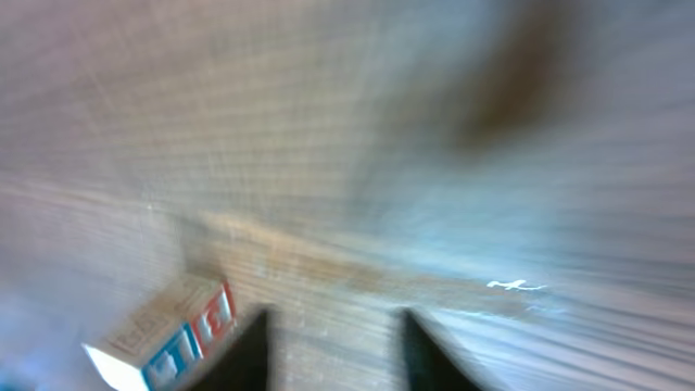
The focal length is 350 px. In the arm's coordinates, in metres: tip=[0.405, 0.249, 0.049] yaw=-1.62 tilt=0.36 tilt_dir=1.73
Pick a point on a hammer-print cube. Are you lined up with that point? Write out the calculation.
Hammer-print cube: pixel (197, 299)
Spot straight below the gripper: (390, 224)
Error right in the picture ≈ -0.098 m
Error up in the picture ≈ -0.063 m
Picture right, in the arm's axes = (cos(yaw), sin(yaw)) = (cos(-1.62), sin(-1.62)) = (-0.049, -0.999)
Picture up, in the arm's axes = (-sin(yaw), cos(yaw)) = (0.999, -0.049)
Move = error right · picture right + error up · picture up = -0.098 · (-0.049, -0.999) + (-0.063) · (0.999, -0.049) = (-0.058, 0.101) m
Goal = tip + move = (0.405, 0.249) + (-0.058, 0.101) = (0.347, 0.350) m
Length of the move = √((-0.058)² + 0.101²) = 0.116 m
Lined up (within 0.02 m)? 0.116 ≥ 0.02, so no
